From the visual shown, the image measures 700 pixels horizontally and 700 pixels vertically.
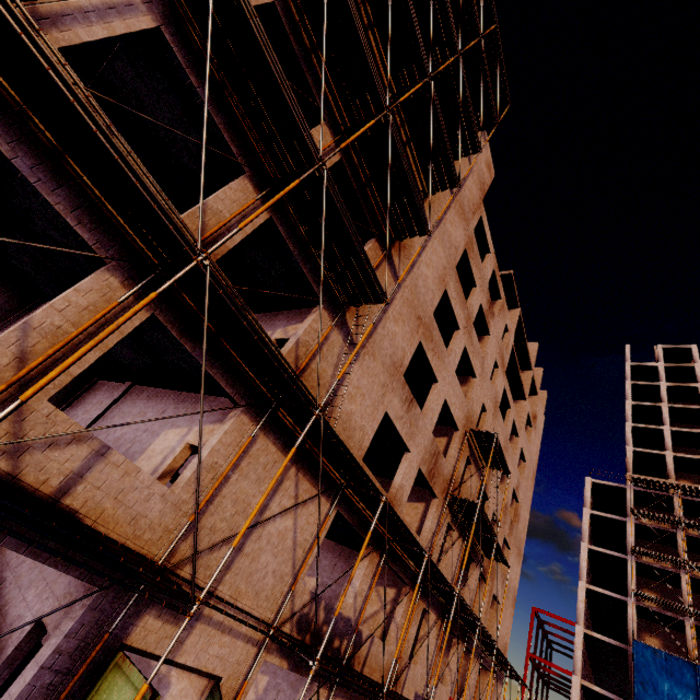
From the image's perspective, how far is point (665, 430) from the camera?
154ft

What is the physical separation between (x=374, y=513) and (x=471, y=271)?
50.7ft

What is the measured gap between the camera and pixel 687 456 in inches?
1726

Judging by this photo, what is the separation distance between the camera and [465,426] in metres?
20.1

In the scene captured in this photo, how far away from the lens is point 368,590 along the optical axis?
12.4m

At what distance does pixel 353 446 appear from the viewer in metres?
11.8

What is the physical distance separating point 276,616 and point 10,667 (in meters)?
5.22

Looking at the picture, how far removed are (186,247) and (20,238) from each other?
6.24 meters

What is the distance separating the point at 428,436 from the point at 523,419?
20335 mm

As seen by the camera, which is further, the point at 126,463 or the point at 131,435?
the point at 131,435

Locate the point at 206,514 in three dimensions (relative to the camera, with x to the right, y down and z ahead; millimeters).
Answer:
(-3135, 3588, 7629)

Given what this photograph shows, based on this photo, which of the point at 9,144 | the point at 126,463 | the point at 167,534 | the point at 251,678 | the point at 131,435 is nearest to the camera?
the point at 9,144

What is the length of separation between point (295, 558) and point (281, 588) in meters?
0.77

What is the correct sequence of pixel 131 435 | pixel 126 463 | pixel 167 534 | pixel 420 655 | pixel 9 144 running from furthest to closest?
pixel 420 655 > pixel 131 435 > pixel 167 534 > pixel 126 463 > pixel 9 144

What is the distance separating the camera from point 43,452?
5.49 metres

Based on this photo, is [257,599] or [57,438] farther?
[257,599]

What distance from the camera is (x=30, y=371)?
5184 mm

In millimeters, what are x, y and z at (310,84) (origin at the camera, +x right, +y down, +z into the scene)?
(-1167, -7756, 10234)

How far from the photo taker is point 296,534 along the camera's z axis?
9742mm

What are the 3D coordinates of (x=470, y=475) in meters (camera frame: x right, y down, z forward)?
(7.19, 7.45, 20.81)

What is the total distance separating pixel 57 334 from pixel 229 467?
4.12 meters

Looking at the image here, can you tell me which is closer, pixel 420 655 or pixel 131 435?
pixel 131 435

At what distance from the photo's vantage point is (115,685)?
5.93m
